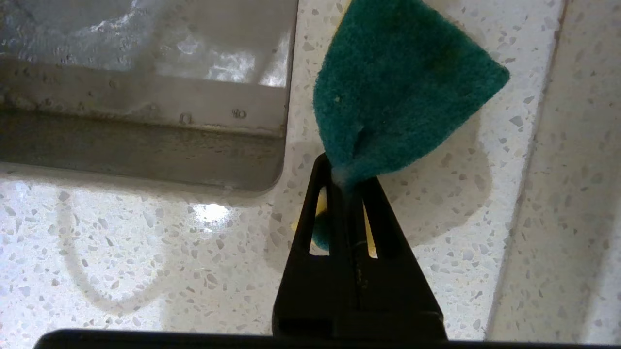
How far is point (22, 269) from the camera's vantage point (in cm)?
13.3

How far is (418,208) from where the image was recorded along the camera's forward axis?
0.414 feet

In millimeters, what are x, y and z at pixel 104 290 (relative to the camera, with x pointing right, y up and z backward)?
(-89, -48, -133)

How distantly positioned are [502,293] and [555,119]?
0.236 ft

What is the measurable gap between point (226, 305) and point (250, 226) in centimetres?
3.6

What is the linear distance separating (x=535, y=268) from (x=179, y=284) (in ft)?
0.46

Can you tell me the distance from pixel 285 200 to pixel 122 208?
0.07 meters

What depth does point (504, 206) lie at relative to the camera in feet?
0.41

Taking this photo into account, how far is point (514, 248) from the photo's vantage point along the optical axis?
0.12m

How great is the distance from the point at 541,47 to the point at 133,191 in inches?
6.70

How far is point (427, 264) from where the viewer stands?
12.9cm

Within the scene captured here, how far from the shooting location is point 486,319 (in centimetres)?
13.0

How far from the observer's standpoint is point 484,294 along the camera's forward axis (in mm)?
129

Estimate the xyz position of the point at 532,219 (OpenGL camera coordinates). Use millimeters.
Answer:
(85, -16, -118)

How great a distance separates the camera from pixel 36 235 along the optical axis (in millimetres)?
131

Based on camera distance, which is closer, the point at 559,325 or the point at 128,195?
the point at 559,325

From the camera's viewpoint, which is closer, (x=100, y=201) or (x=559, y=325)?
(x=559, y=325)

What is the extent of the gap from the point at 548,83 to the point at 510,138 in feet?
0.08

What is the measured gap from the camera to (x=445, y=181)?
125 millimetres

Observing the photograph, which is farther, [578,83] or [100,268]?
[100,268]

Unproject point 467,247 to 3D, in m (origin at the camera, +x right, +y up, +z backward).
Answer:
(0.064, -0.029, -0.127)
